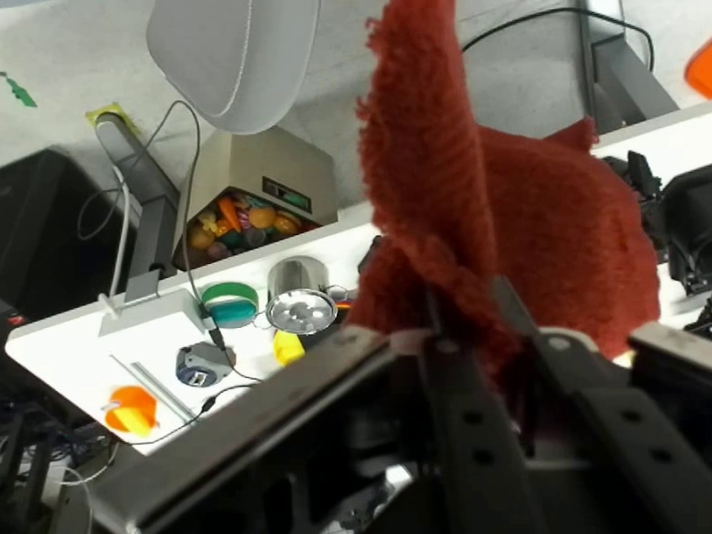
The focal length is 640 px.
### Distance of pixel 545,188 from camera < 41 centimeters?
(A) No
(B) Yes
(B)

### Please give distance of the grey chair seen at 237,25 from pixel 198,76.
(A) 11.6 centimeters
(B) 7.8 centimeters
(B)

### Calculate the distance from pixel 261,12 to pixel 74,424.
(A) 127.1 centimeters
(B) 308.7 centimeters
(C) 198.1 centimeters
(A)

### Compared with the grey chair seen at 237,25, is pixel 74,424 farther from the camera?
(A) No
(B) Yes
(B)

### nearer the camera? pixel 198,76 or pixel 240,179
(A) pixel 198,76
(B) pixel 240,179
(A)

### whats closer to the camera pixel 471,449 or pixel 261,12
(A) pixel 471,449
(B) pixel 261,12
(A)

